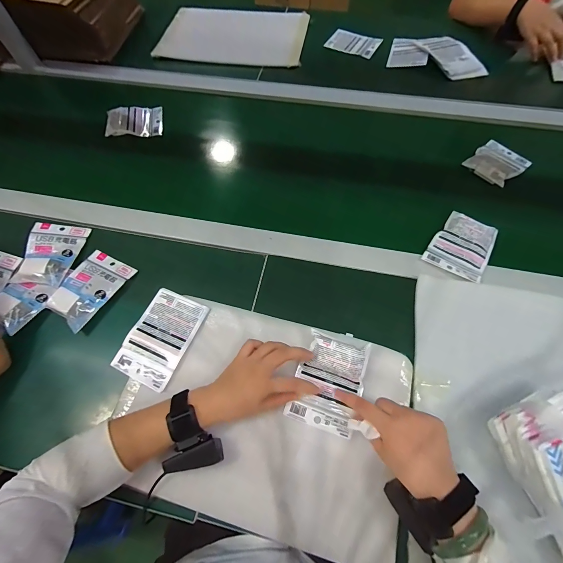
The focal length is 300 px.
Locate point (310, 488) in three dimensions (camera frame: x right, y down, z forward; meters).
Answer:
(0.038, 0.272, 0.391)

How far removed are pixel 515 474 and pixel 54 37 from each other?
4.287ft

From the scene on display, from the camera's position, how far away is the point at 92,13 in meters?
0.748

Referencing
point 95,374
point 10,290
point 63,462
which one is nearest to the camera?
point 63,462

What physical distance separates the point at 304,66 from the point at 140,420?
2.926 ft

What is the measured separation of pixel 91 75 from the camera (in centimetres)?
81.1

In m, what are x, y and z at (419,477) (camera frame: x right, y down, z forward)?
(0.150, 0.213, 0.323)

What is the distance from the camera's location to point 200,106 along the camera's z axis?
2.981 feet

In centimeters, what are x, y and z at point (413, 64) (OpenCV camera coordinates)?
(34.6, -56.6, 77.6)

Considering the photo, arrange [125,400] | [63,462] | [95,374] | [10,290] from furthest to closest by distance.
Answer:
[95,374]
[10,290]
[125,400]
[63,462]

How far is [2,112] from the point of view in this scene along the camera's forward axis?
0.774 m

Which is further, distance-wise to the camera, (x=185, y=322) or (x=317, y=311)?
(x=317, y=311)

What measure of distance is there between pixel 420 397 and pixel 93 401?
616mm

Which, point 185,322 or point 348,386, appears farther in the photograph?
point 185,322

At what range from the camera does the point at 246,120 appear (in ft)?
2.847

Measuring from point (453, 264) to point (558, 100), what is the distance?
64.1 cm

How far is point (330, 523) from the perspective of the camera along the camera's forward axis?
1.224 feet

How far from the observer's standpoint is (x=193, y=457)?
37.5 centimetres

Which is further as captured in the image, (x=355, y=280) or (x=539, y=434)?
(x=355, y=280)

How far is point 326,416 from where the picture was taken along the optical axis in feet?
1.365

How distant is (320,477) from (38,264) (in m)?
0.565

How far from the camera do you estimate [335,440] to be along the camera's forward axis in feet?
1.319

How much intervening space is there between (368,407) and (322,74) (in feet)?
2.719
